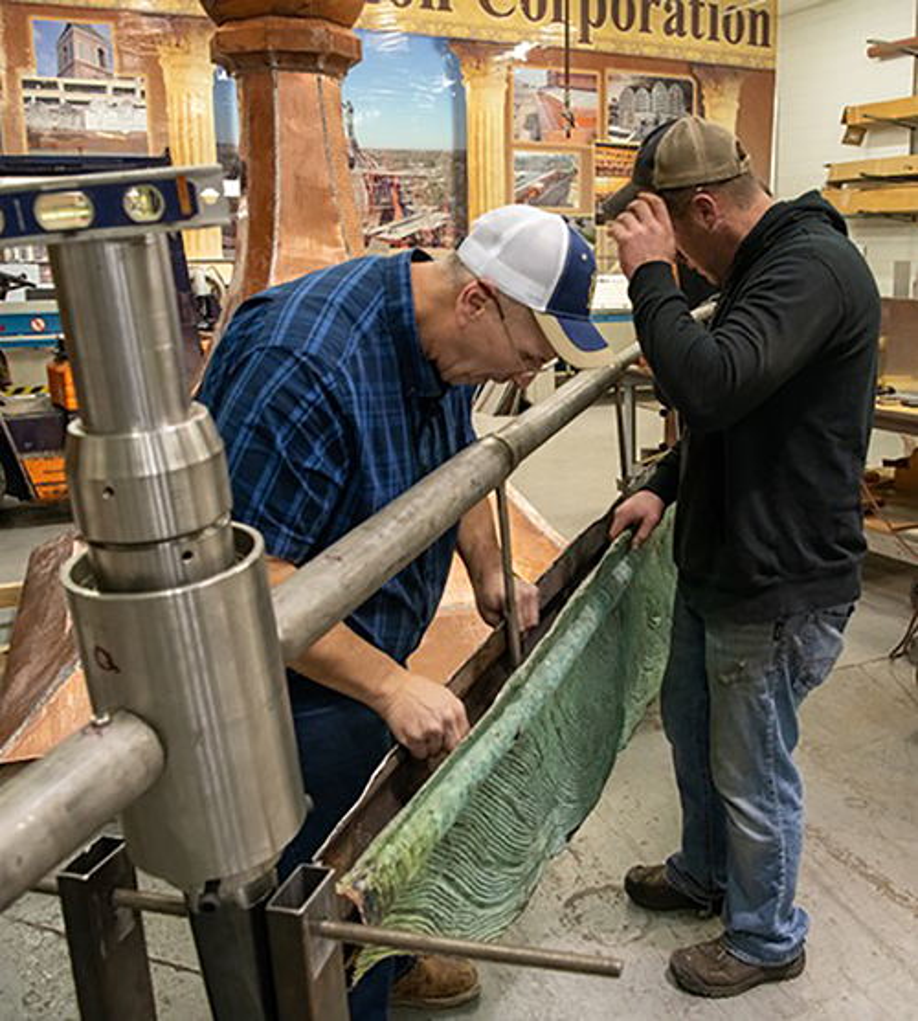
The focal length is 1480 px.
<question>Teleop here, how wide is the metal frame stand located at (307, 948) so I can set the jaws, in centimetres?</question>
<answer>Approximately 6 cm.</answer>
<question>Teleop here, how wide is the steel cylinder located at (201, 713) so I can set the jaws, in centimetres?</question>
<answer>Approximately 15 cm.</answer>
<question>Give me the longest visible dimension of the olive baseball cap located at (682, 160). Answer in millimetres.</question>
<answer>264 mm or so.</answer>
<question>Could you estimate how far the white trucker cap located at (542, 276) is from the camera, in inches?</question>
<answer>It's roughly 86 in from the lens.</answer>
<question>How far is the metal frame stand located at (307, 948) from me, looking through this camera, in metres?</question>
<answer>About 1.30 m from the camera.</answer>
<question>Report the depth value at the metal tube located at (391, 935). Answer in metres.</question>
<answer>1.30 m or so.</answer>
